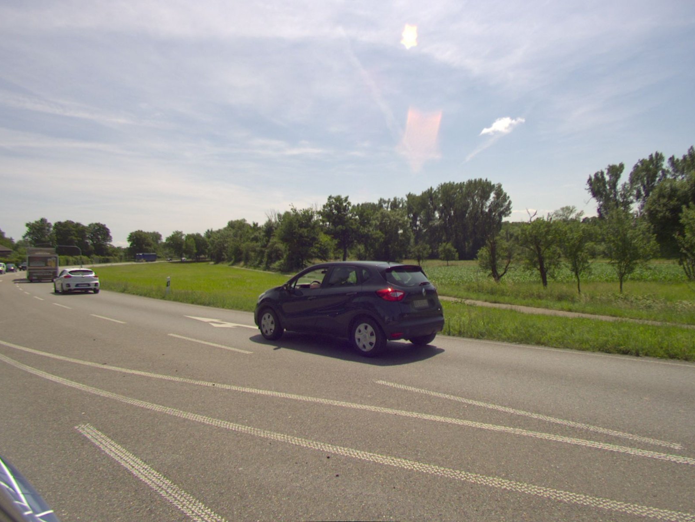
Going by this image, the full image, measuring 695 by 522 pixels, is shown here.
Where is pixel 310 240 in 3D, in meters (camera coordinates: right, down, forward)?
(-5.30, -2.84, 62.25)

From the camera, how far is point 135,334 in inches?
379

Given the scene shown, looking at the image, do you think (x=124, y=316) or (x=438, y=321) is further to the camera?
(x=124, y=316)

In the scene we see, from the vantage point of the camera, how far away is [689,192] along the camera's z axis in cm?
2995

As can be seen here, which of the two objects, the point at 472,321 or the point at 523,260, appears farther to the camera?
the point at 523,260

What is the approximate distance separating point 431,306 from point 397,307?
0.53 m

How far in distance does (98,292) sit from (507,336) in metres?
23.2

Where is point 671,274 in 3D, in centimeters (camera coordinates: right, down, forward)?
(2775, 114, 3671)

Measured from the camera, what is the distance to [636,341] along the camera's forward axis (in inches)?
287

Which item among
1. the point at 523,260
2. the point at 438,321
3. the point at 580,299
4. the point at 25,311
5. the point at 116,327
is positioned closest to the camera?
the point at 438,321

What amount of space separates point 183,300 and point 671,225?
3201cm

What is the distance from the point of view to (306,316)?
790cm

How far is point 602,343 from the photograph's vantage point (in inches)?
297

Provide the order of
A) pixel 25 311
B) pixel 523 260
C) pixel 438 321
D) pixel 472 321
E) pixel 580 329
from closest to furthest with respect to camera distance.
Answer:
1. pixel 438 321
2. pixel 472 321
3. pixel 580 329
4. pixel 25 311
5. pixel 523 260

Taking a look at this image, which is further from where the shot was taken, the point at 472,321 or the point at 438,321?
the point at 472,321

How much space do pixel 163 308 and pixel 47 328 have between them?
18.3ft

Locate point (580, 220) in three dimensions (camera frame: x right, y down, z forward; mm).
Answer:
(12598, -2113, 23201)

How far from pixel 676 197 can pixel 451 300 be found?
32680 millimetres

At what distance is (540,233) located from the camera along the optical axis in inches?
906

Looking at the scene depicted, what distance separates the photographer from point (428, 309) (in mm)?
6278

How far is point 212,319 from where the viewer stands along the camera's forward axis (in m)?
12.6

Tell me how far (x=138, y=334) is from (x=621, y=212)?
70.3 ft

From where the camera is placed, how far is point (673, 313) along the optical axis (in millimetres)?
13169
